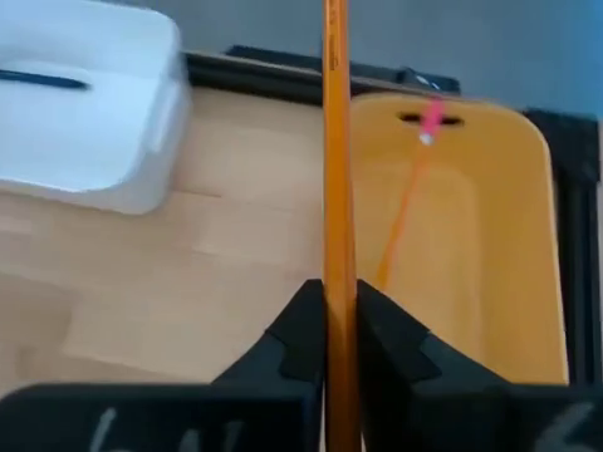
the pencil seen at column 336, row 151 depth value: 3.9 in
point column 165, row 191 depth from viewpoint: 13.1 in
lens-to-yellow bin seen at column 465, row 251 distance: 12.7 in
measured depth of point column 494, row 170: 12.3 in
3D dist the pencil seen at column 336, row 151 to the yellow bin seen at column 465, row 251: 10.1 in
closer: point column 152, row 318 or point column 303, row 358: Point column 303, row 358
